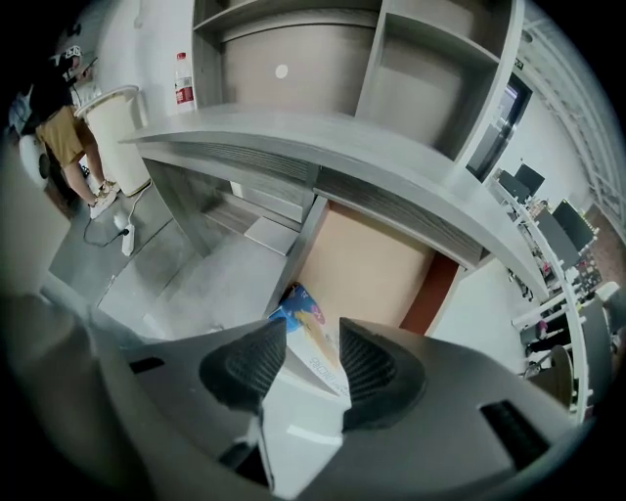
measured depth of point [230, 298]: 62.3 centimeters
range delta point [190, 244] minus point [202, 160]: 50.1 centimeters
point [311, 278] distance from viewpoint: 21.3 centimeters
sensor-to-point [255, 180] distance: 17.0 centimeters
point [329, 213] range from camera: 20.4 centimeters
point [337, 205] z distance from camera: 20.1 centimeters
